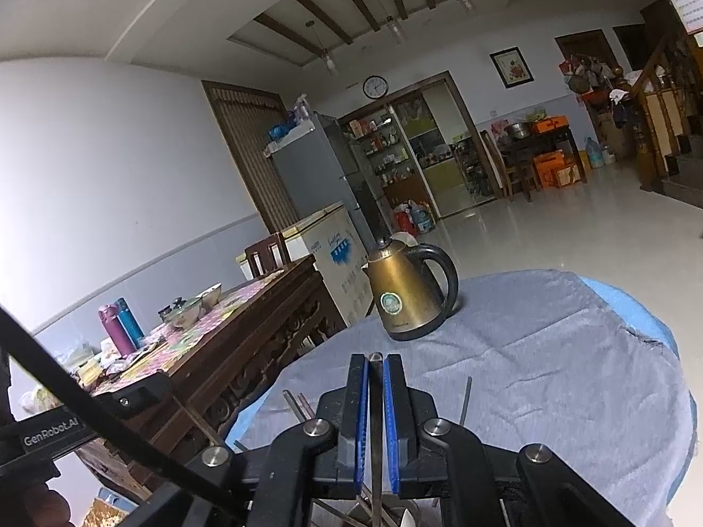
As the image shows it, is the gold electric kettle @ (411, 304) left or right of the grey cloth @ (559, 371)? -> left
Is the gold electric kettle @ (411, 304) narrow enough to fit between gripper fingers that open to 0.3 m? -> yes
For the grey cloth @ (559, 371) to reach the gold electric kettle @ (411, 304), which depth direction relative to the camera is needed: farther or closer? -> farther
